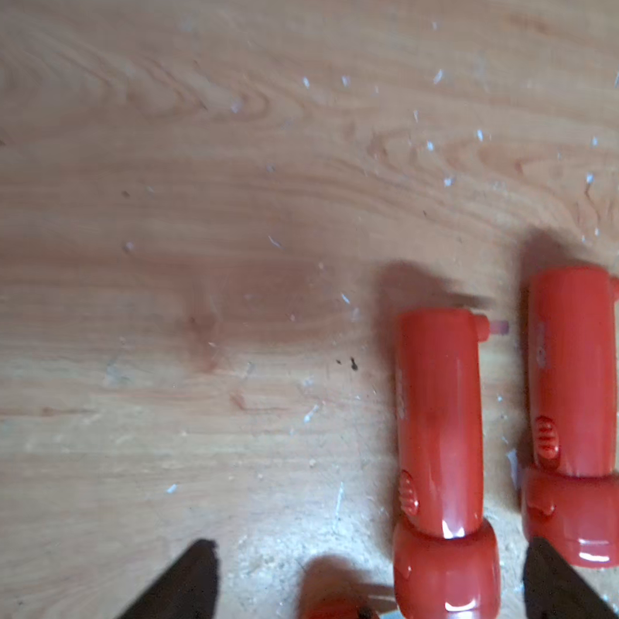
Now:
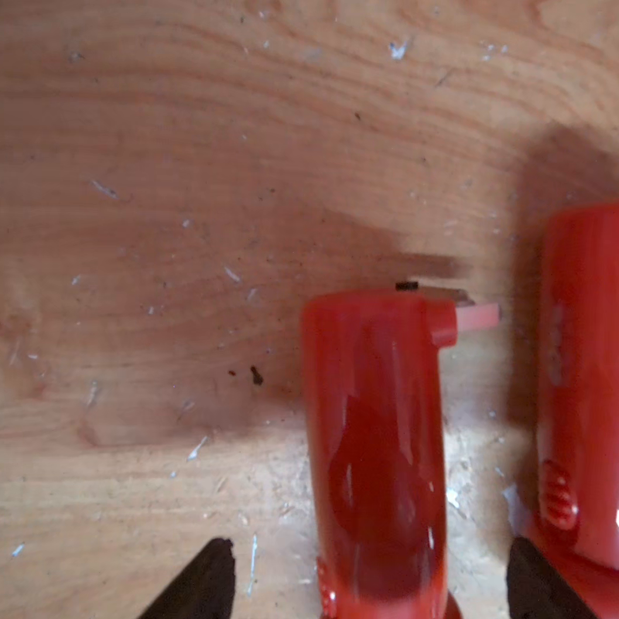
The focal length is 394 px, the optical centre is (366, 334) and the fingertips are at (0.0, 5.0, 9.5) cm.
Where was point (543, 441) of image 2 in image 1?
[535, 407]
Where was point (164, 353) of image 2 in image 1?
[296, 346]
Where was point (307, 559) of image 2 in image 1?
[376, 501]
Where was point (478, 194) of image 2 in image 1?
[490, 261]
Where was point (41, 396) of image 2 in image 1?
[212, 371]
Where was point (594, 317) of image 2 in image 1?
[561, 327]
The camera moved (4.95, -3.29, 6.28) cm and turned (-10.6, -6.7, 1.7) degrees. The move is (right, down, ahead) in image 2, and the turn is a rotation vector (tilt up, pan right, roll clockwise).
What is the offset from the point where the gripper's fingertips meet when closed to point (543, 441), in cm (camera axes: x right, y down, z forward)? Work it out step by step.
Match in image 1: (535, 407)
Lens distortion: small
Without the rotation = (535, 407) rotated by (10.6, 6.7, -1.7) degrees = (591, 329)
Shift in y = 329 − 441 = -112 px
Pixels from centre = 329 − 334 = -5 px
Depth = (focal length × move down − pixels from centre × move ahead) ÷ shift = (394 × (-3.29) − (-5) × 6.28) ÷ (-112) = (-1296.26 − (-31.4)) ÷ (-112) = -1264.86 ÷ (-112) = 11.3 cm
Right of the camera ≈ 5.1 cm
Down from the camera ≈ 2.9 cm
Offset = (right, down, depth) − fingertips = (5.1, 2.9, 11.3) − (0.0, 5.0, 9.5) = (5.1, -2.1, 1.8) cm
If I closed now, would that point be between the fingertips? no
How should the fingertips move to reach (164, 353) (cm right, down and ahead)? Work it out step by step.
Match in image 1: (296, 346)
Lens distortion: small
Without the rotation = (296, 346) rotated by (10.6, 6.7, -1.7) degrees = (342, 274)
Shift in x = 342 − 164 = 178 px
Pixels from centre = 342 − 366 = -24 px
Depth = (focal length × move right − pixels from centre × move ahead) ÷ shift = (394 × 4.95 − (-24) × 6.28) ÷ 178 = (1950.3 − (-150.72)) ÷ 178 = 2101.02 ÷ 178 = 11.8 cm
Right of the camera = (x − centre x) × depth ÷ focal length = (164 − 366) × 11.8 ÷ 394 = -6.0 cm
Down from the camera = (y − centre y) × depth ÷ focal length = (353 − 334) × 11.8 ÷ 394 = 0.6 cm
Offset = (right, down, depth) − fingertips = (-6.0, 0.6, 11.8) − (0.0, 5.0, 9.5) = (-6.0, -4.4, 2.3) cm
If I closed now, would that point be between the fingertips? no
